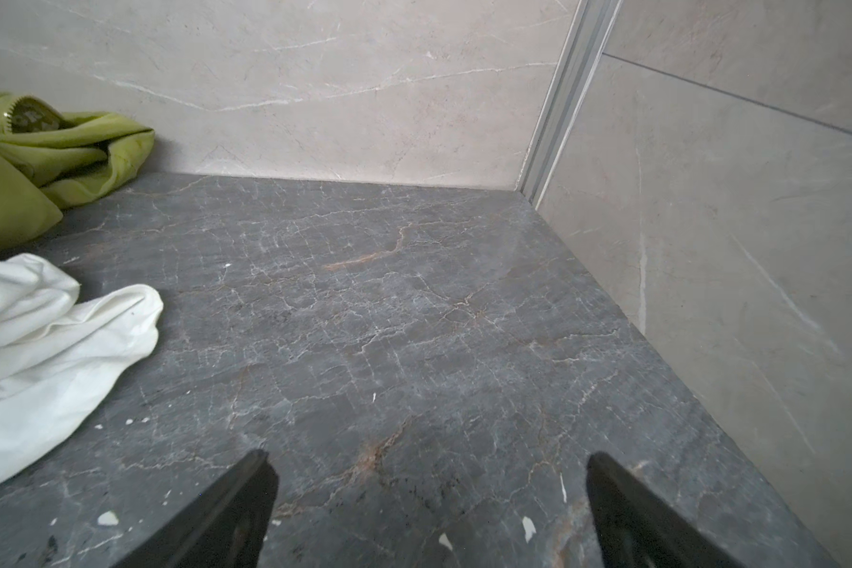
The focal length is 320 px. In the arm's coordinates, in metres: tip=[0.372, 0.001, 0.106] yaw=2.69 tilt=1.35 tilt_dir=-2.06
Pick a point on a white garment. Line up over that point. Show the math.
White garment: pixel (52, 343)
Going straight down, the gripper lands at: (391, 558)
Gap right in the picture ≈ -0.213 m
Gap up in the picture ≈ 0.087 m
Picture right, in the arm's axes = (cos(yaw), sin(yaw)) = (cos(2.69), sin(2.69)) = (-0.900, 0.436)
Picture up, in the arm's axes = (-sin(yaw), cos(yaw)) = (-0.436, -0.900)
Move = gap right * picture right + gap up * picture up = -0.213 * (-0.900, 0.436) + 0.087 * (-0.436, -0.900) = (0.154, -0.171) m
New position = tip + move = (0.372, 0.001) + (0.154, -0.171) = (0.526, -0.170) m
Length of the move = sqrt(0.154^2 + (-0.171)^2) = 0.230 m
Lined up to begin with (within 0.02 m)? 0.230 >= 0.02, so no
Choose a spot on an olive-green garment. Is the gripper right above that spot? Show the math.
Olive-green garment: pixel (67, 145)
Going straight down, the gripper lands at: (391, 558)
Gap right in the picture ≈ -0.329 m
Gap up in the picture ≈ 0.266 m
Picture right, in the arm's axes = (cos(yaw), sin(yaw)) = (cos(2.69), sin(2.69)) = (-0.900, 0.436)
Picture up, in the arm's axes = (-sin(yaw), cos(yaw)) = (-0.436, -0.900)
Move = gap right * picture right + gap up * picture up = -0.329 * (-0.900, 0.436) + 0.266 * (-0.436, -0.900) = (0.180, -0.383) m
New position = tip + move = (0.372, 0.001) + (0.180, -0.383) = (0.552, -0.382) m
Length of the move = sqrt(0.180^2 + (-0.383)^2) = 0.423 m
Lined up (within 0.02 m)? 0.423 >= 0.02, so no
